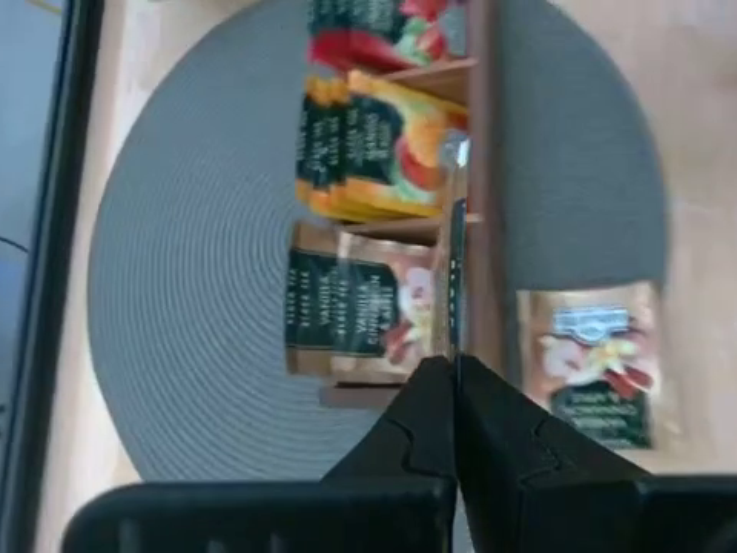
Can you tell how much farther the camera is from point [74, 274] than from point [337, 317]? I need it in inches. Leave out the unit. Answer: 6.4
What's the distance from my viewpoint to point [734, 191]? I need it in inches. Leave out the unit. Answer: 8.6
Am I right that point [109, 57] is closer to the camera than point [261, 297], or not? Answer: No
